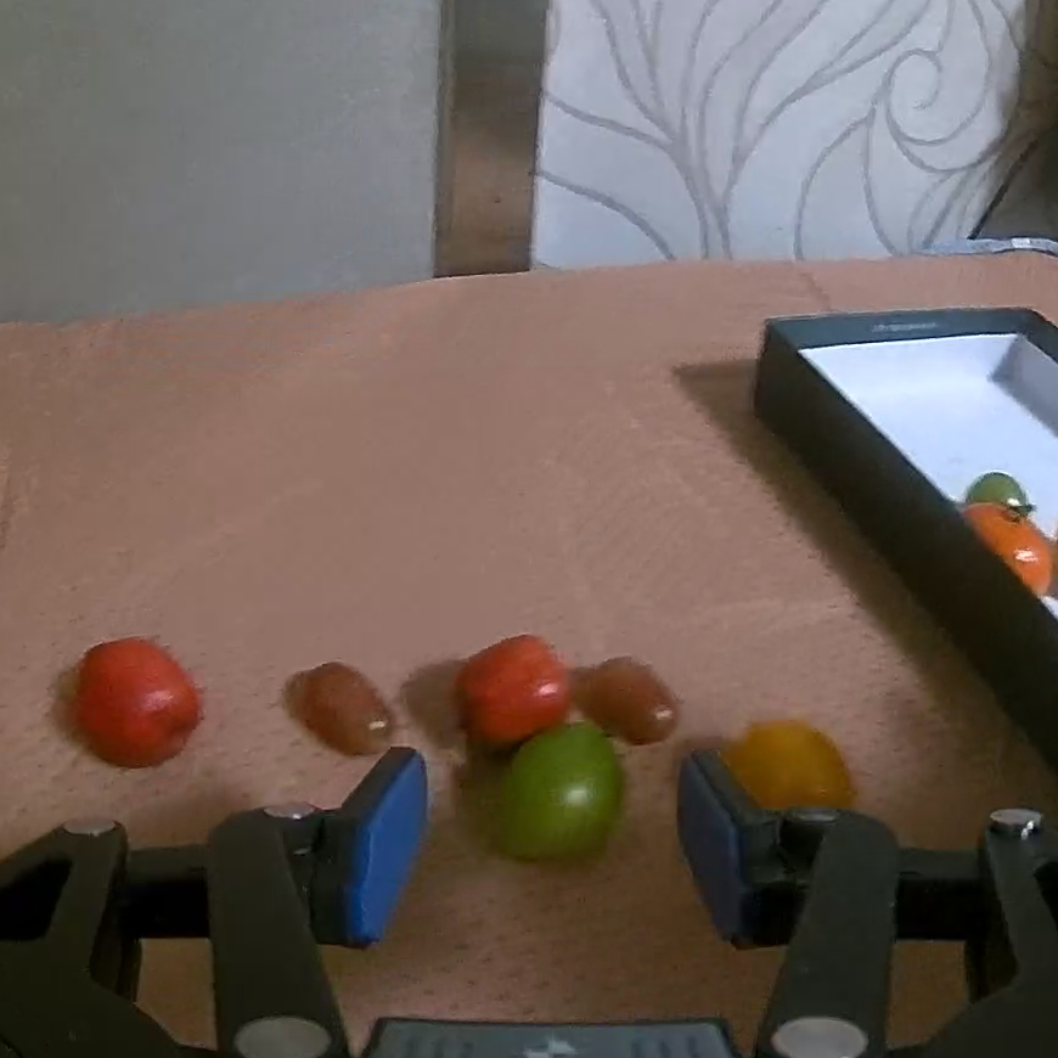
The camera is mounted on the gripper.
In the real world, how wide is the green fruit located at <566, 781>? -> 1in
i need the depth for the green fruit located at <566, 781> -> 8in
